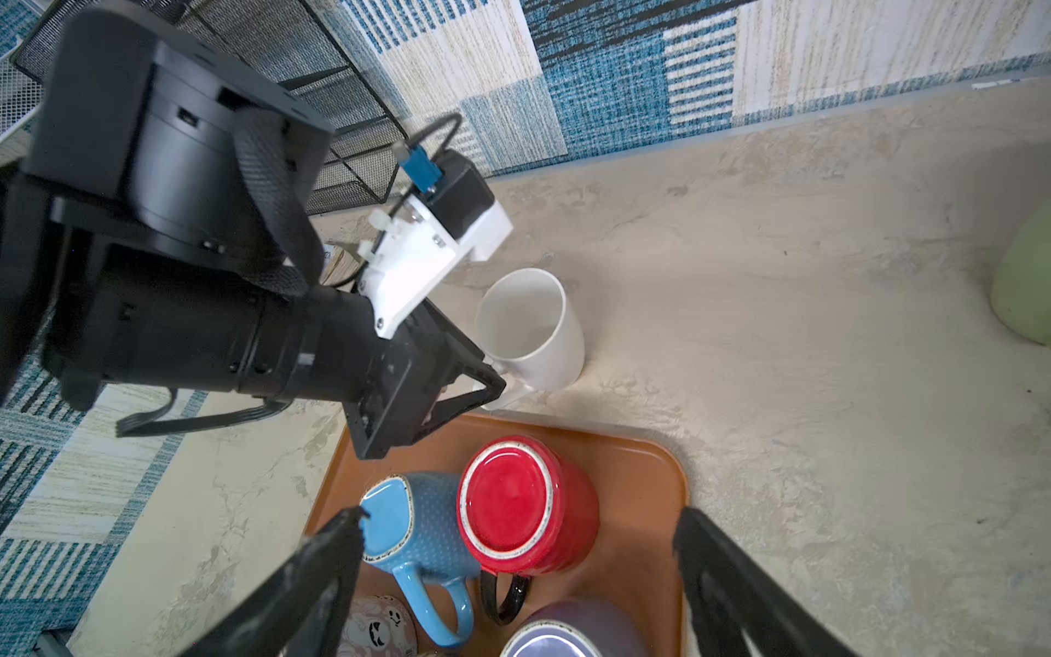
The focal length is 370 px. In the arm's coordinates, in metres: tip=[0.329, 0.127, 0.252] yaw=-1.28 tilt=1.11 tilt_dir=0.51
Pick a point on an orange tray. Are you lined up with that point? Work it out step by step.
Orange tray: pixel (629, 569)
Spot straight below the gripper: (645, 570)
Gap right in the picture ≈ -0.011 m
Gap up in the picture ≈ 0.001 m
Picture right, in the arm's axes = (cos(yaw), sin(yaw)) = (cos(-1.28), sin(-1.28)) = (0.287, -0.958)
Picture up, in the arm's axes = (-sin(yaw), cos(yaw)) = (0.958, 0.287)
Move = gap right · picture right + gap up · picture up = -0.011 · (0.287, -0.958) + 0.001 · (0.958, 0.287) = (-0.002, 0.011) m
Target = tip + move = (0.329, 0.127) + (-0.002, 0.011) = (0.327, 0.138) m
Distance to move = √((-0.002)² + 0.011²) = 0.011 m
Lined up (within 0.02 m)? 0.011 < 0.02, so yes
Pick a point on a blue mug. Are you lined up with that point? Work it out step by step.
Blue mug: pixel (414, 543)
Spot straight below the gripper: (645, 570)
Gap right in the picture ≈ -0.136 m
Gap up in the picture ≈ 0.014 m
Picture right, in the arm's axes = (cos(yaw), sin(yaw)) = (cos(-1.28), sin(-1.28)) = (0.287, -0.958)
Picture up, in the arm's axes = (-sin(yaw), cos(yaw)) = (0.958, 0.287)
Move = gap right · picture right + gap up · picture up = -0.136 · (0.287, -0.958) + 0.014 · (0.958, 0.287) = (-0.026, 0.134) m
Target = tip + move = (0.329, 0.127) + (-0.026, 0.134) = (0.303, 0.261) m
Distance to move = √((-0.026)² + 0.134²) = 0.136 m
Lined up (within 0.02 m)? 0.136 ≥ 0.02, so no
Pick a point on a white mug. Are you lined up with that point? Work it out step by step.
White mug: pixel (549, 354)
Spot straight below the gripper: (645, 570)
Gap right in the picture ≈ -0.038 m
Gap up in the picture ≈ 0.138 m
Picture right, in the arm's axes = (cos(yaw), sin(yaw)) = (cos(-1.28), sin(-1.28)) = (0.287, -0.958)
Picture up, in the arm's axes = (-sin(yaw), cos(yaw)) = (0.958, 0.287)
Move = gap right · picture right + gap up · picture up = -0.038 · (0.287, -0.958) + 0.138 · (0.958, 0.287) = (0.121, 0.076) m
Target = tip + move = (0.329, 0.127) + (0.121, 0.076) = (0.450, 0.203) m
Distance to move = √(0.121² + 0.076²) = 0.143 m
Lined up (within 0.02 m)? 0.143 ≥ 0.02, so no
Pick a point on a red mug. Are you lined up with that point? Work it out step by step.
Red mug: pixel (527, 514)
Spot straight below the gripper: (645, 570)
Gap right in the picture ≈ -0.057 m
Gap up in the picture ≈ 0.028 m
Picture right, in the arm's axes = (cos(yaw), sin(yaw)) = (cos(-1.28), sin(-1.28)) = (0.287, -0.958)
Picture up, in the arm's axes = (-sin(yaw), cos(yaw)) = (0.958, 0.287)
Move = gap right · picture right + gap up · picture up = -0.057 · (0.287, -0.958) + 0.028 · (0.958, 0.287) = (0.010, 0.063) m
Target = tip + move = (0.329, 0.127) + (0.010, 0.063) = (0.339, 0.190) m
Distance to move = √(0.010² + 0.063²) = 0.064 m
Lined up (within 0.02 m)? 0.064 ≥ 0.02, so no
